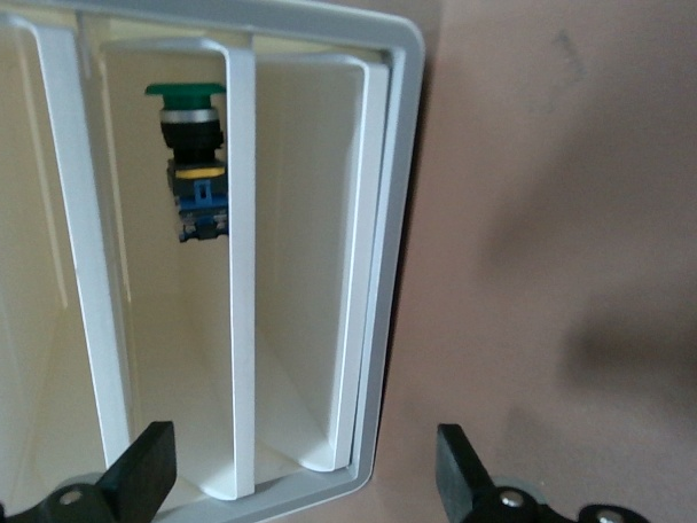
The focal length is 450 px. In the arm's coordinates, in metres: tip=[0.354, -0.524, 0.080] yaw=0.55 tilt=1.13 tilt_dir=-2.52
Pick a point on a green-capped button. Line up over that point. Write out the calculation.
Green-capped button: pixel (190, 155)
Going straight down, the gripper lands at: (482, 402)
Error right in the image ~ -0.094 m
Error up in the image ~ 0.116 m
Image right, in the arm's axes = (cos(yaw), sin(yaw)) = (cos(0.55), sin(0.55)) = (0.853, 0.523)
Image up, in the arm's axes = (-sin(yaw), cos(yaw)) = (-0.523, 0.853)
Move = error right * image right + error up * image up = -0.094 * (0.853, 0.523) + 0.116 * (-0.523, 0.853) = (-0.141, 0.050) m
Goal = tip + move = (0.354, -0.524) + (-0.141, 0.050) = (0.213, -0.474) m
Length of the move = sqrt((-0.141)**2 + 0.050**2) = 0.150 m
Lined up before the move (within 0.02 m)? 0.150 >= 0.02, so no
